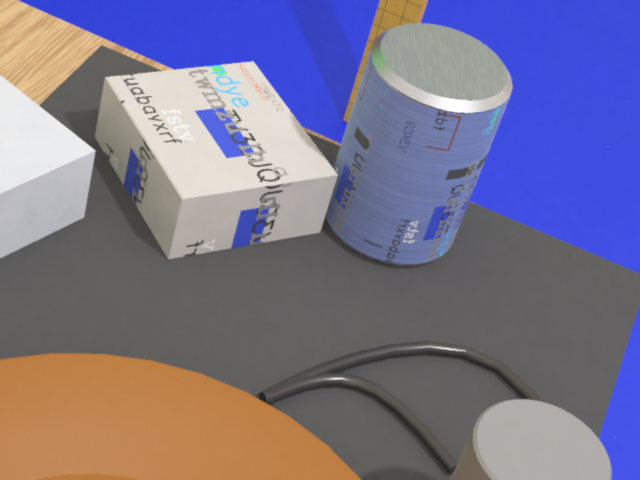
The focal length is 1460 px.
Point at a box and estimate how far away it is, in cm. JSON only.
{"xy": [213, 158], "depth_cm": 73.8}
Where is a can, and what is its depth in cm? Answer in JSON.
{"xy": [416, 142], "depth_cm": 71.8}
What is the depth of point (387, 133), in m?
0.722
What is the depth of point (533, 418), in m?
0.591
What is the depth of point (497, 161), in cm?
222.3
